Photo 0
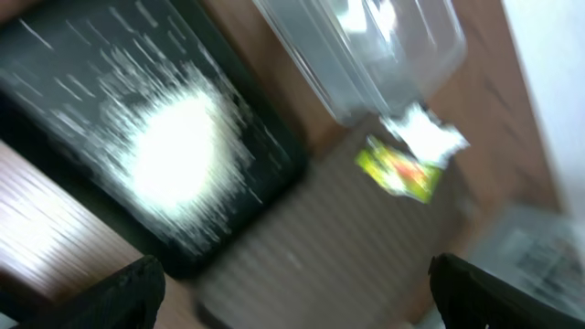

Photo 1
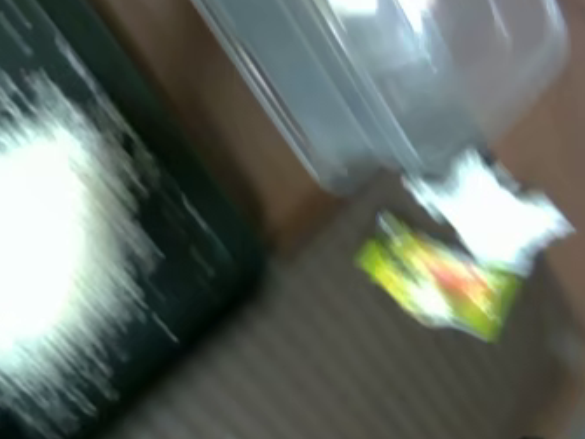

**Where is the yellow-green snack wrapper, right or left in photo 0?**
right

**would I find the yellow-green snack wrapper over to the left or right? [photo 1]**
right

